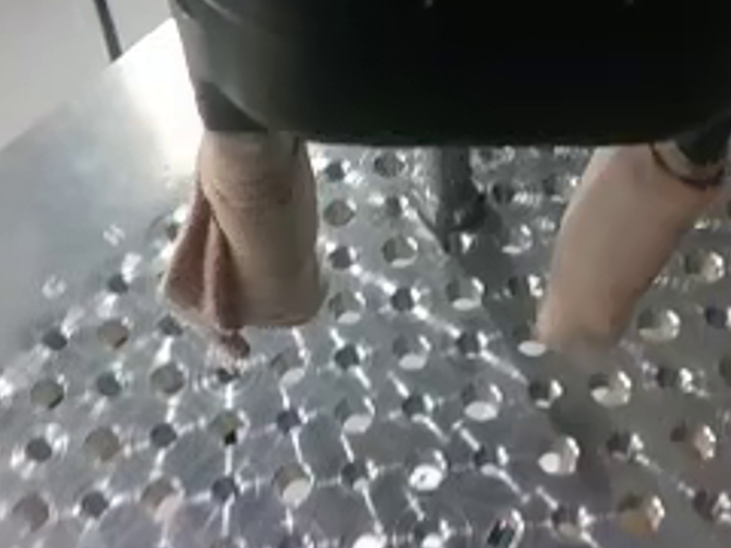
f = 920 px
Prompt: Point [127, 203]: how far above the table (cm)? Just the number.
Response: 0.0

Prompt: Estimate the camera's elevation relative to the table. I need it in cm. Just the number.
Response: 19.1

